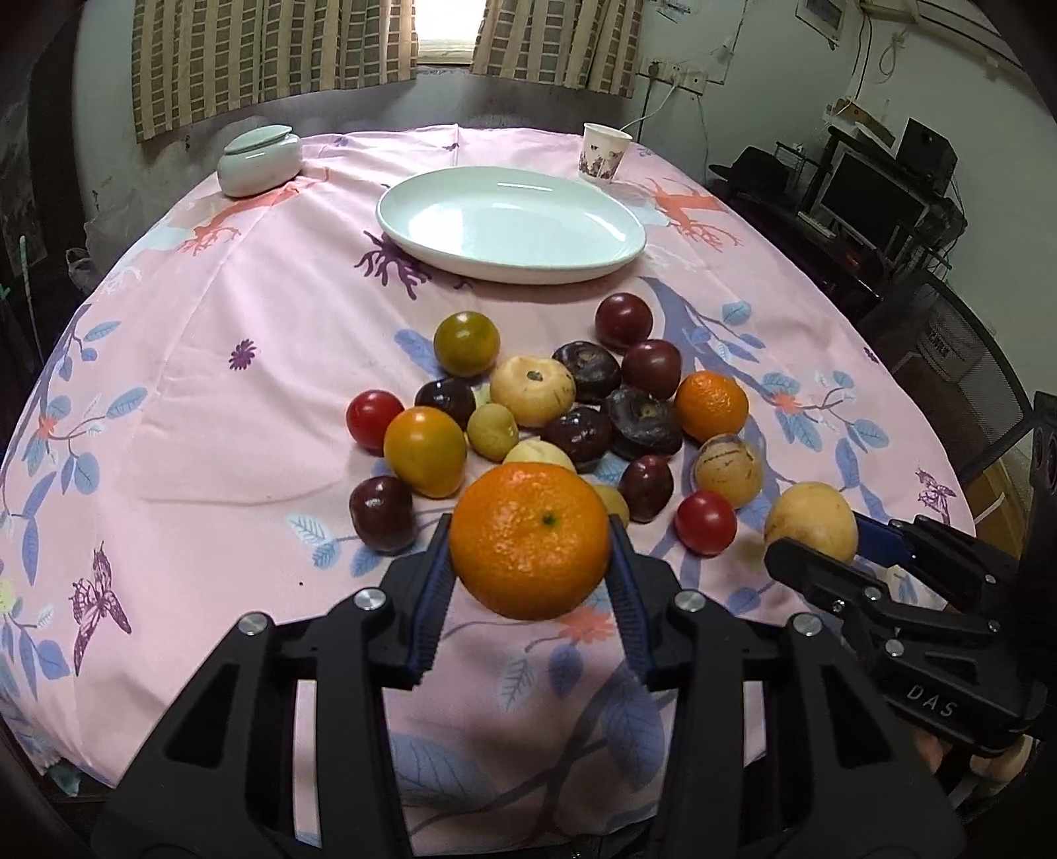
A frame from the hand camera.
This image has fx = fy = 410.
right or left: where does the white bowl at x=262, y=159 have to go to get to the small orange at x=530, y=529?
right
In the frame, which way do you look from the white oval plate at x=504, y=224 to find the small orange at x=530, y=529: down or up?
down
one word, left or right: which side of the white oval plate at x=504, y=224 is the white bowl at x=262, y=159 on in the picture?
left
Would a finger opening of 20 mm be too small for the small orange at x=530, y=529?
yes
The small orange at x=530, y=529 remains still. In the picture, must the paper cup travel down or up to get to it?
down
Which side of the image would the white bowl at x=262, y=159 move toward on its way to the paper cup, the left or the right?
right
quick depth q: does the small orange at x=530, y=529 need to go farther from the cam or closer to the cam to get to the white oval plate at x=504, y=224?
farther
